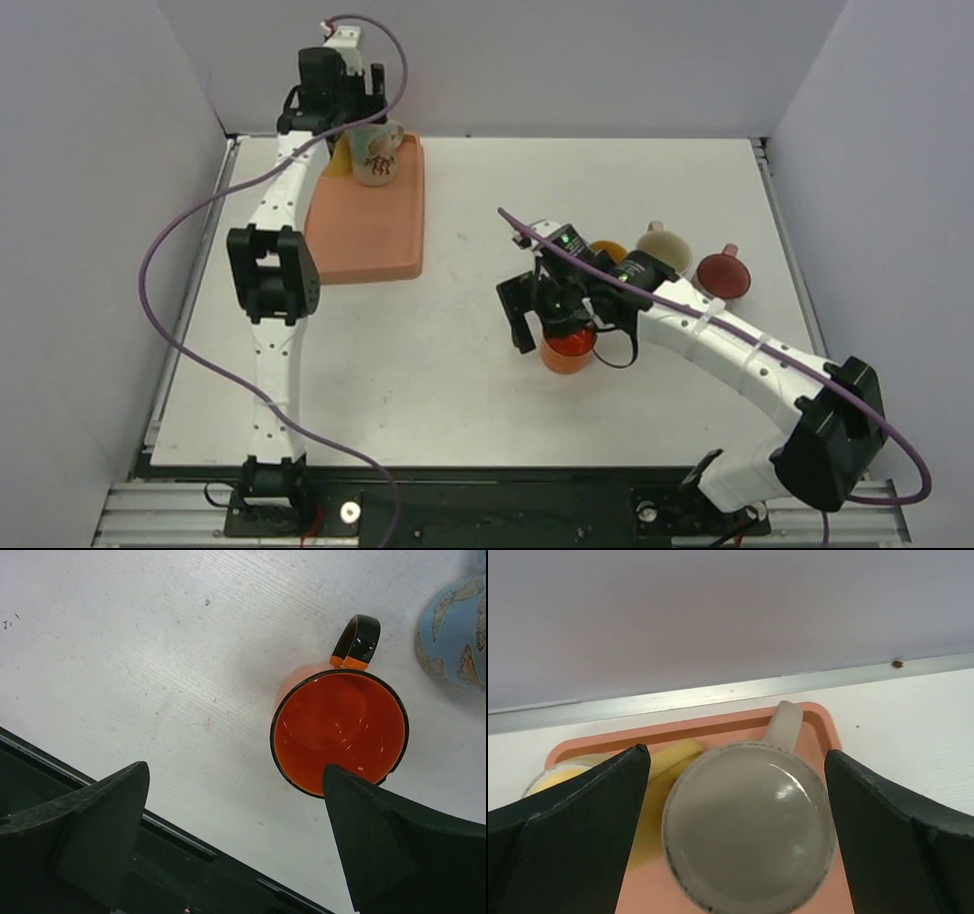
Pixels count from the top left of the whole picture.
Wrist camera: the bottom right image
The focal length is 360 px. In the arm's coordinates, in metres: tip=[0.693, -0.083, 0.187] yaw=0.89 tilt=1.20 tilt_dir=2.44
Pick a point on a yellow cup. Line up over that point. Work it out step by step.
Yellow cup: at (670, 765)
Where the gripper would land: (734, 762)
Offset right in the image ≈ -0.041 m
Offset up in the image ≈ 0.009 m
Image right, in the arm's axes = (cos(yaw), sin(yaw)) = (cos(0.89), sin(0.89)) = (0.629, 0.777)
Image up, in the arm's axes = (-sin(yaw), cos(yaw)) = (-0.777, 0.629)
Move = offset right × image right + offset up × image up = -0.041 × (0.629, 0.777) + 0.009 × (-0.777, 0.629) = (-0.033, -0.026) m
Target = tip + move = (0.693, -0.083) + (-0.033, -0.026) = (0.660, -0.109) m
Distance to move = √((-0.033)² + (-0.026)²) = 0.042 m
Lined up before the move (within 0.02 m)? 0.042 ≥ 0.02, so no
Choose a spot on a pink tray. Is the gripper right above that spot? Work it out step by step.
Pink tray: at (731, 724)
Where the gripper would land: (734, 762)
Offset right in the image ≈ -0.002 m
Offset up in the image ≈ 0.051 m
Image right, in the arm's axes = (cos(yaw), sin(yaw)) = (cos(0.89), sin(0.89)) = (0.629, 0.777)
Image up, in the arm's axes = (-sin(yaw), cos(yaw)) = (-0.777, 0.629)
Move = offset right × image right + offset up × image up = -0.002 × (0.629, 0.777) + 0.051 × (-0.777, 0.629) = (-0.041, 0.031) m
Target = tip + move = (0.693, -0.083) + (-0.041, 0.031) = (0.652, -0.052) m
Distance to move = √((-0.041)² + 0.031²) = 0.051 m
Lined up (within 0.02 m)? 0.051 ≥ 0.02, so no
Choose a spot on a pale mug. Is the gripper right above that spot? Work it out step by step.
Pale mug: at (749, 828)
Where the gripper would land: (734, 762)
Offset right in the image ≈ 0.007 m
Offset up in the image ≈ -0.029 m
Image right, in the arm's axes = (cos(yaw), sin(yaw)) = (cos(0.89), sin(0.89)) = (0.629, 0.777)
Image up, in the arm's axes = (-sin(yaw), cos(yaw)) = (-0.777, 0.629)
Move = offset right × image right + offset up × image up = 0.007 × (0.629, 0.777) + (-0.029) × (-0.777, 0.629) = (0.027, -0.013) m
Target = tip + move = (0.693, -0.083) + (0.027, -0.013) = (0.720, -0.096) m
Distance to move = √(0.027² + (-0.013)²) = 0.030 m
Lined up (within 0.02 m)? 0.030 ≥ 0.02, so no
